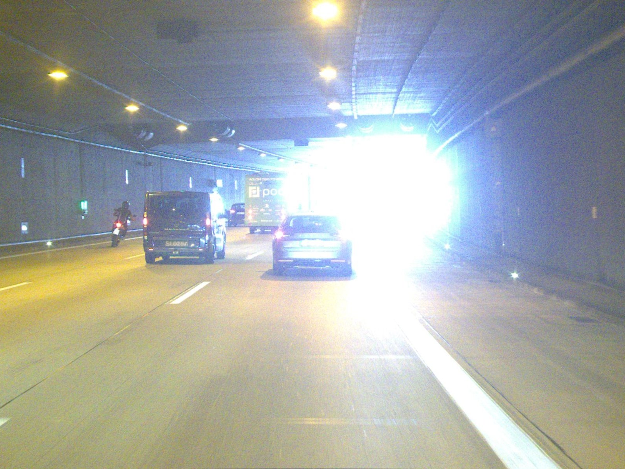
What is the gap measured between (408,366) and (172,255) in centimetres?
2269

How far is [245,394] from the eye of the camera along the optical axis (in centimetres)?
1108

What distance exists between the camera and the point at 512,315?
1926 centimetres

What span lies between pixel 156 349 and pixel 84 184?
141ft

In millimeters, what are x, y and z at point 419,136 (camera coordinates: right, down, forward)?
(6097, -5530, 76411)

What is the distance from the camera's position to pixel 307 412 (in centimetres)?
997

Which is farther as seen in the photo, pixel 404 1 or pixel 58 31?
pixel 58 31

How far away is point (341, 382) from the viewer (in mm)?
11759

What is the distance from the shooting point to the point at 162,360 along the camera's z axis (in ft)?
44.1

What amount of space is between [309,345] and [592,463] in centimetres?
695

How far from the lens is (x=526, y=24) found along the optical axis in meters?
26.5

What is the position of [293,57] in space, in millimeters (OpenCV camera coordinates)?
(-456, -4247, 32286)

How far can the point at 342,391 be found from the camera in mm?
11210

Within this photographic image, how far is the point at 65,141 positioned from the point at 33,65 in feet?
71.5

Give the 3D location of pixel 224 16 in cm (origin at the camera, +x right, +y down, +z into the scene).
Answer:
(-163, -402, 2486)

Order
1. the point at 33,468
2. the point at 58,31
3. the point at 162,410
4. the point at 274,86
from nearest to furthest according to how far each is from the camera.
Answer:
the point at 33,468, the point at 162,410, the point at 58,31, the point at 274,86

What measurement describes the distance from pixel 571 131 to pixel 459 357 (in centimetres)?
1435

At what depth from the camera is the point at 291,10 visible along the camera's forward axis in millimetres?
24251

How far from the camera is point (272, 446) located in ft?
28.2

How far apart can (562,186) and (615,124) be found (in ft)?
19.4

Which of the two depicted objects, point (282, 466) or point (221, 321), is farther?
point (221, 321)

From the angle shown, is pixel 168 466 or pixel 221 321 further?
pixel 221 321

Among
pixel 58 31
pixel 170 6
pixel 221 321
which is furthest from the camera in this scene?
pixel 58 31
